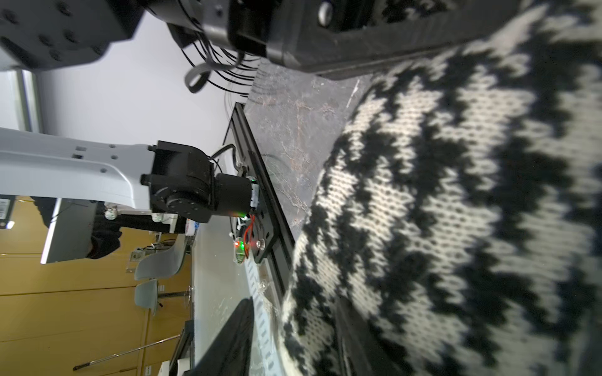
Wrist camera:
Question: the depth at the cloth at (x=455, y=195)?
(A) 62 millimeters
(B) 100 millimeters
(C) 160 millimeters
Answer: A

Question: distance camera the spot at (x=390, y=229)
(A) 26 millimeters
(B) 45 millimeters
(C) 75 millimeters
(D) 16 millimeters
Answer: C

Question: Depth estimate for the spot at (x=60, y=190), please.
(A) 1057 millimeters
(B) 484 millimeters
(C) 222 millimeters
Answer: C

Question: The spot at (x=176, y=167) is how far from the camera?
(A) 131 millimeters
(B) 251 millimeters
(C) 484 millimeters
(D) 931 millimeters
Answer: B

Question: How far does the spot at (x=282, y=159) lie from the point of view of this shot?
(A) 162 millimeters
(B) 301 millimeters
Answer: B

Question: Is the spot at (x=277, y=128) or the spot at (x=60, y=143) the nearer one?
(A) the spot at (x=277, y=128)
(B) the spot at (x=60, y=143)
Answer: B

